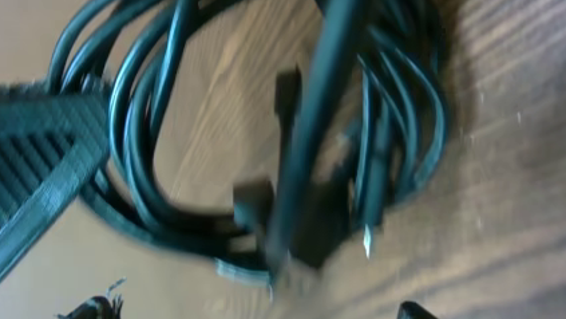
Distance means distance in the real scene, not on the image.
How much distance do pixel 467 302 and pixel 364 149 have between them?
0.241 ft

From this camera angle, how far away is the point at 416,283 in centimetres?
18.5

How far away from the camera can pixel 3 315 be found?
0.777 meters

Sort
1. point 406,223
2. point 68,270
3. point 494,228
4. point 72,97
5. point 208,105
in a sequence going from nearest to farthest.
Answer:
point 72,97 → point 494,228 → point 406,223 → point 208,105 → point 68,270

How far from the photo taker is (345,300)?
0.243 m

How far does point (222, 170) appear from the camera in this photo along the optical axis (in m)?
0.382

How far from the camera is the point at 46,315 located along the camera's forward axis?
802 mm

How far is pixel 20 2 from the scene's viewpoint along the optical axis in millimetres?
669

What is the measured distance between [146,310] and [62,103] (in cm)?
85.5

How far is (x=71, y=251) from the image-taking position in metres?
0.870

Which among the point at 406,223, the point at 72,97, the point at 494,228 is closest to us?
the point at 72,97

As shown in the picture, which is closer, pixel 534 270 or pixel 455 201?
pixel 534 270

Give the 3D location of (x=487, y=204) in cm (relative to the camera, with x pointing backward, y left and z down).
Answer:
(-14.4, -6.6, 1.5)

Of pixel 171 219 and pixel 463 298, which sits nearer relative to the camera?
pixel 171 219

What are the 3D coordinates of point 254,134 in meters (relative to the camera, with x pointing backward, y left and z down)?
(-0.297, 0.020, -0.017)

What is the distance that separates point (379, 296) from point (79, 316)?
0.163 metres

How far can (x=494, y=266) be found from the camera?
0.483 feet

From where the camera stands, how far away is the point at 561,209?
0.402 feet

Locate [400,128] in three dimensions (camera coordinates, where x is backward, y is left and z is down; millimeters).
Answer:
(-137, -37, -10)

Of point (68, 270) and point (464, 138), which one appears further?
point (68, 270)

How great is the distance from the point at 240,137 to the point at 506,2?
0.225 m

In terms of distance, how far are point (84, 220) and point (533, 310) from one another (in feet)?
3.034

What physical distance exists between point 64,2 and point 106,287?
1.797ft
